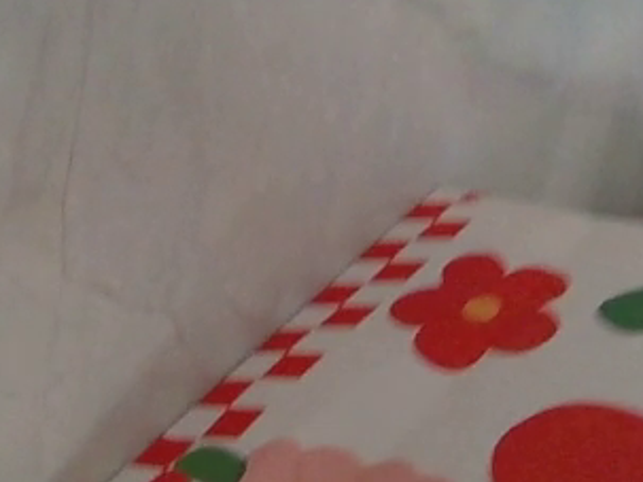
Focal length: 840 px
Which sits in front relative to the camera, the point at column 450, row 255 or the point at column 504, row 393? Use a full sentence. -> In the comparison between the point at column 450, row 255 and the point at column 504, row 393, the closer to the camera is the point at column 504, row 393.
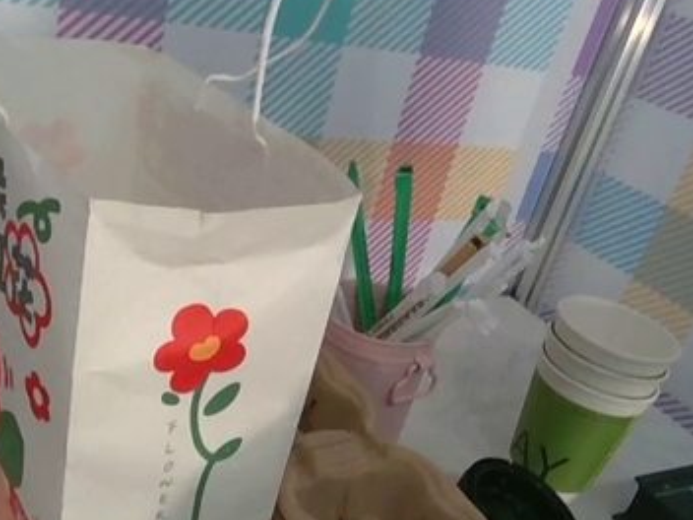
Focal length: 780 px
Which sits in front relative to the camera, the point at column 315, row 390 or the point at column 247, row 156? Use a full sentence. -> In the comparison between the point at column 315, row 390 and the point at column 247, row 156, the closer to the camera is the point at column 247, row 156.
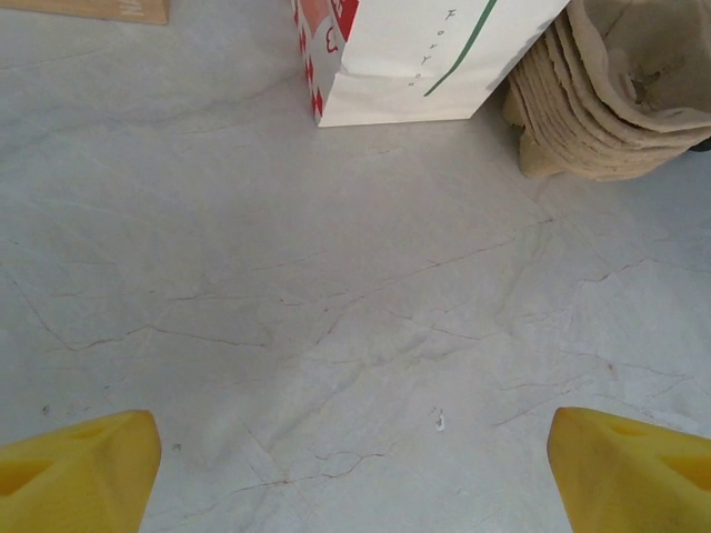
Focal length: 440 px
Which sits in front relative to the camera, the point at column 386, row 103 or the point at column 159, row 449? Use a full sentence. -> In the comparison between the point at column 386, row 103 and the point at column 159, row 449, the closer to the camera is the point at column 159, row 449.
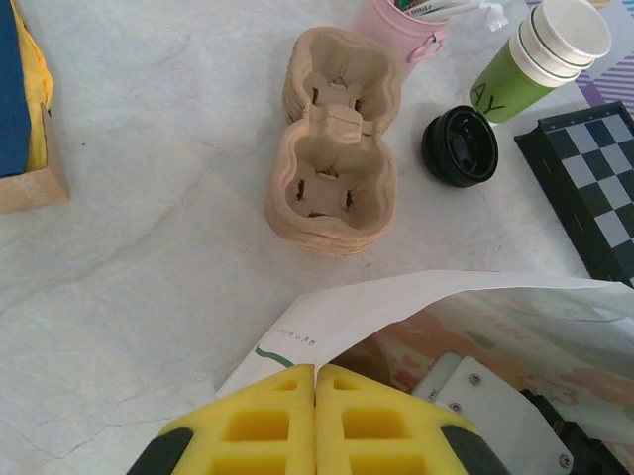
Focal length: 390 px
Which sits in front relative to the camera, the point at column 251, row 393 or the point at column 247, row 23? Use a full sentence. -> In the comparison between the point at column 251, row 393 and the point at column 247, row 23, the closer to the camera is the point at column 251, row 393.
